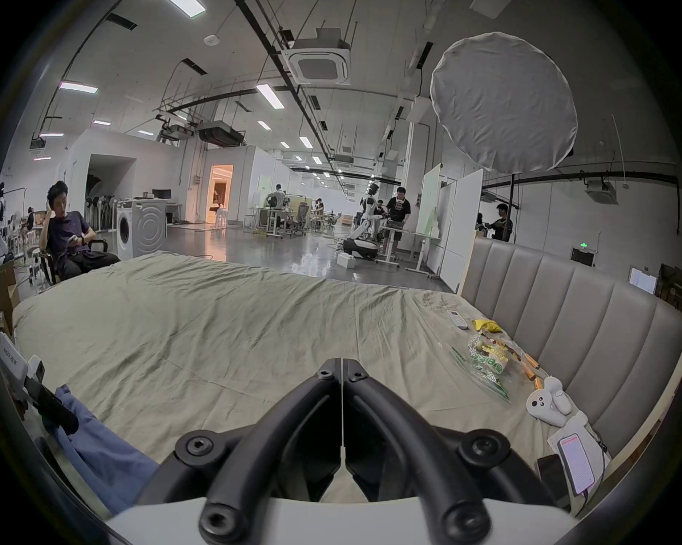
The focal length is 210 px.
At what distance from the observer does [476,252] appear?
0.925 meters

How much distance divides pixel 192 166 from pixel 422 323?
8329 millimetres

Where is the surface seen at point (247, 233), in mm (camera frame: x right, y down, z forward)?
(-2689, -1118, 5495)

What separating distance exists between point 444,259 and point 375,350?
3.205 metres

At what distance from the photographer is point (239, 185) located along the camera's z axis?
20.768 ft

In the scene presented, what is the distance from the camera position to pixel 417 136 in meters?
5.075

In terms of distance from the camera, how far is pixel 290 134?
21.398ft

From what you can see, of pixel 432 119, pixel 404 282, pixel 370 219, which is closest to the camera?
pixel 404 282

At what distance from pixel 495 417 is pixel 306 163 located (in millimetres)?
8444

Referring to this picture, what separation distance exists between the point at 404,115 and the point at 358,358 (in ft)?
24.603

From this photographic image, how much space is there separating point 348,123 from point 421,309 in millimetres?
7989

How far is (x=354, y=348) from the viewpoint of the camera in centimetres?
51.0

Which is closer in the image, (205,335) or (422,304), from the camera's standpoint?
(205,335)

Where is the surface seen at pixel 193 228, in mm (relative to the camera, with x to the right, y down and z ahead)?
(-4544, -1341, 5225)

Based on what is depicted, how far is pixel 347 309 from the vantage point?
732mm

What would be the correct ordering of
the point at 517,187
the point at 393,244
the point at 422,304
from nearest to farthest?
the point at 422,304 → the point at 393,244 → the point at 517,187

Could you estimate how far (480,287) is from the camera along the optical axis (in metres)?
0.850

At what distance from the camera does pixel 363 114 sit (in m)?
5.787

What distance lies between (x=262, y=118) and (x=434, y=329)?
829.4 cm

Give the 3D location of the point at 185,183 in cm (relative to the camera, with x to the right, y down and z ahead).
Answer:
(-549.4, -313.4, 549.0)

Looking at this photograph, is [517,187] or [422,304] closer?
[422,304]

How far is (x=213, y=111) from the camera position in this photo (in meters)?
4.767
